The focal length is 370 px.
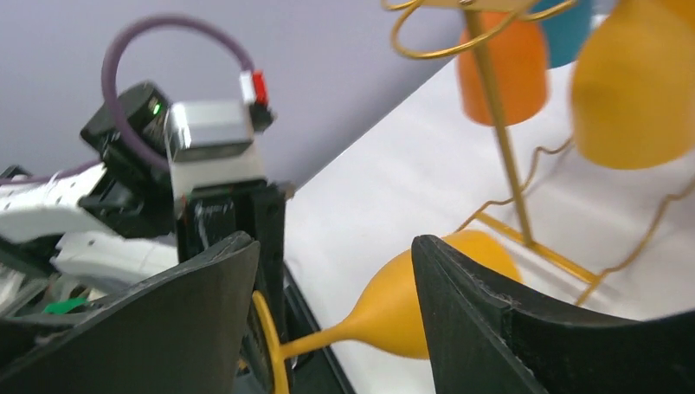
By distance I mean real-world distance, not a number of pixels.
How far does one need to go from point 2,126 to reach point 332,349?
22.97 inches

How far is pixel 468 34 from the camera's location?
237 millimetres

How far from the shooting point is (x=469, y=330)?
9.2 cm

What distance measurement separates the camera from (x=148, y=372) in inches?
2.75

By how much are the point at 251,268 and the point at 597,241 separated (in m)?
0.424

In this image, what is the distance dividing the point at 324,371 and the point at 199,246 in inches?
13.21

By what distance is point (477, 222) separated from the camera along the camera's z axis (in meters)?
0.519

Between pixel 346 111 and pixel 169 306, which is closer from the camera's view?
pixel 169 306

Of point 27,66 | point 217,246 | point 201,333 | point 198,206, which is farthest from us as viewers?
point 27,66

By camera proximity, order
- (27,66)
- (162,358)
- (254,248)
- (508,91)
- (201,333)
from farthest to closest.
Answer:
(27,66), (508,91), (254,248), (201,333), (162,358)

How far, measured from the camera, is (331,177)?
0.746 metres

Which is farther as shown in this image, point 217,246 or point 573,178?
point 573,178

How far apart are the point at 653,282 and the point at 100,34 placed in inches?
30.34

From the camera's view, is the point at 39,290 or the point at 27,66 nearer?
the point at 39,290

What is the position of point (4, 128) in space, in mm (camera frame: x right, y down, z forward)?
(-511, -102, 539)

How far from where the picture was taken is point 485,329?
0.082 meters

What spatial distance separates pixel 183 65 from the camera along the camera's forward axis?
2.022ft

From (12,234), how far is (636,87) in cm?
60.5

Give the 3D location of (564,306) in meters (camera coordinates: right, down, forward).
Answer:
(0.046, 0.023, 0.079)

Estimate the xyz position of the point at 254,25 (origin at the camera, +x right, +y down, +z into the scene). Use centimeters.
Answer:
(-16.0, -29.6, 63.8)

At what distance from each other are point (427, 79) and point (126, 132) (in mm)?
727

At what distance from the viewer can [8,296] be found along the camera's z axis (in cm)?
45.3

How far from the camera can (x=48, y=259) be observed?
0.458 metres
